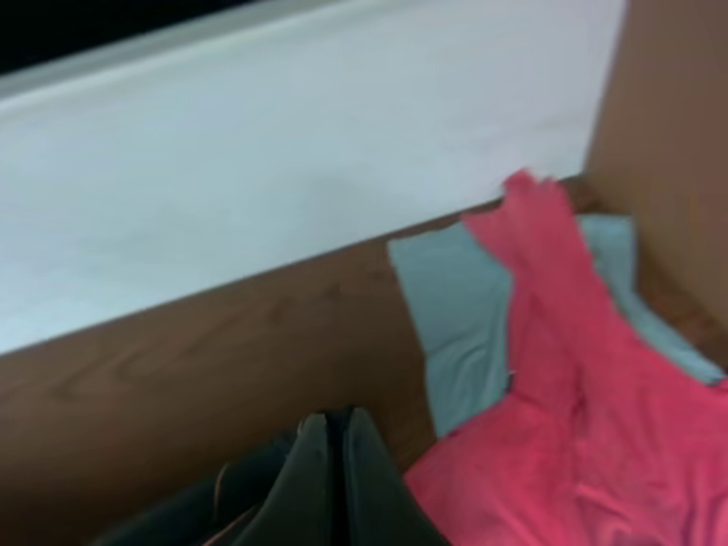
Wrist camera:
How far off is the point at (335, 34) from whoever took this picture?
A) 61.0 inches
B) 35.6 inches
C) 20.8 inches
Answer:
C) 20.8 inches
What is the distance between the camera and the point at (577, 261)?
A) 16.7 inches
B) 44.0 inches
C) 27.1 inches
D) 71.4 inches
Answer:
C) 27.1 inches
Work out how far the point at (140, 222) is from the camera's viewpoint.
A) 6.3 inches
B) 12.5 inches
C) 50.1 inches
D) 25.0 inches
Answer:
D) 25.0 inches
